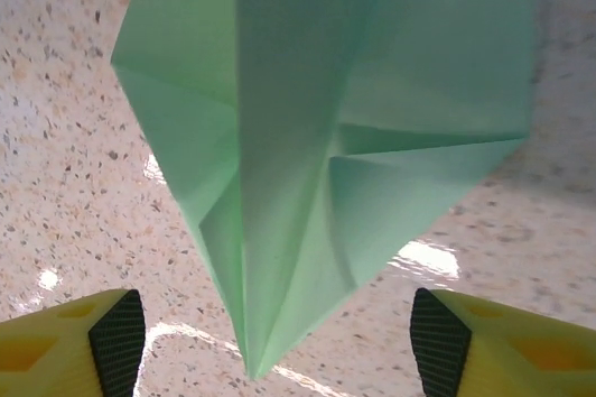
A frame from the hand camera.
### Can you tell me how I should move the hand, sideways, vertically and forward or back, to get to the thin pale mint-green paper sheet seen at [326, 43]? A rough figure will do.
Estimate: 13 mm to the right, 45 mm up and 51 mm forward.

